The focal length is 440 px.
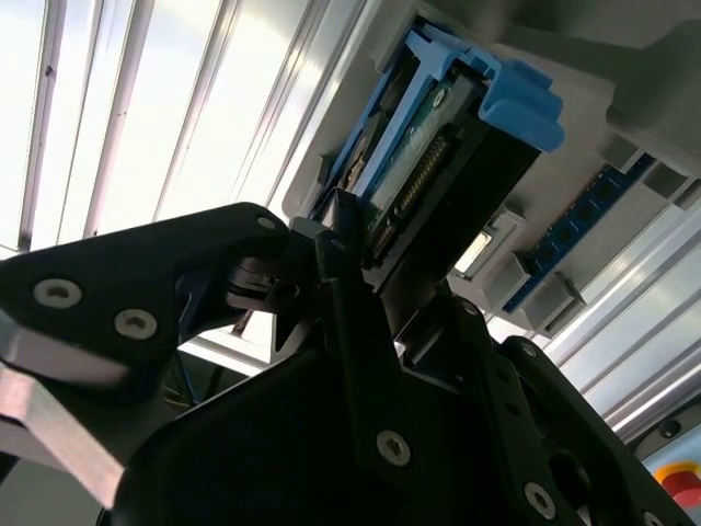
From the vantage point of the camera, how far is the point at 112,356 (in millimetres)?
62

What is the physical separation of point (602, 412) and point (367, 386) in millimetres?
394

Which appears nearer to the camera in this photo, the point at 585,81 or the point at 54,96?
the point at 585,81

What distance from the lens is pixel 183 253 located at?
0.086 m

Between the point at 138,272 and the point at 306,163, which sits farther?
the point at 306,163

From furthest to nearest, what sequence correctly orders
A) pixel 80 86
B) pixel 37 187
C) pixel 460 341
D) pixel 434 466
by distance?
pixel 37 187, pixel 80 86, pixel 460 341, pixel 434 466

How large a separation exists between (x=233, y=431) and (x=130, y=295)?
0.094ft

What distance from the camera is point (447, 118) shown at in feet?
0.348

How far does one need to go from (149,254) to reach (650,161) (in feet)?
0.801

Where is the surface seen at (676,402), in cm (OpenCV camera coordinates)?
(28.0, 12.1, 36.7)

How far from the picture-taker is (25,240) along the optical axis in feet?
0.994

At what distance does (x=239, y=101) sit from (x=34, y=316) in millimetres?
211

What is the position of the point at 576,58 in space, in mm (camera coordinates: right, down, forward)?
(76, -67, 143)

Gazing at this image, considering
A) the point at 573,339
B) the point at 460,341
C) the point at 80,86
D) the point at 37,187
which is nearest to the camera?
the point at 460,341

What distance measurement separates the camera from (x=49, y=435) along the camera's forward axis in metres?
0.065

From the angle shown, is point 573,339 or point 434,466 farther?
point 573,339

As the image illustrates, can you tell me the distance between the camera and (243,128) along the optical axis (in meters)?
0.255

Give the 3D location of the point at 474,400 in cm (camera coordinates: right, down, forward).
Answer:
(2.6, 2.8, 8.8)

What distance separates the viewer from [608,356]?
1.126 feet

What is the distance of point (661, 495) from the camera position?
0.277 feet

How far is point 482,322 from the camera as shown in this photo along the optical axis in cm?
11.5

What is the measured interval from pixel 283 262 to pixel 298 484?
0.187 ft
